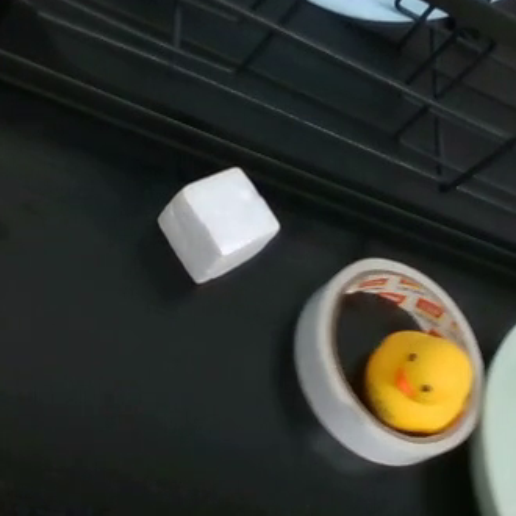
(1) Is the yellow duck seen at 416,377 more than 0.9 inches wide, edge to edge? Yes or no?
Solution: yes
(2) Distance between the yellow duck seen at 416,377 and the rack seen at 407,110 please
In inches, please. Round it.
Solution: approx. 7 inches
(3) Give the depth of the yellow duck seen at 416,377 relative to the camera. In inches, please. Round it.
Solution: approx. 16 inches
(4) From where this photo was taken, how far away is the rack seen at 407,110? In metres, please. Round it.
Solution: approx. 0.50 metres
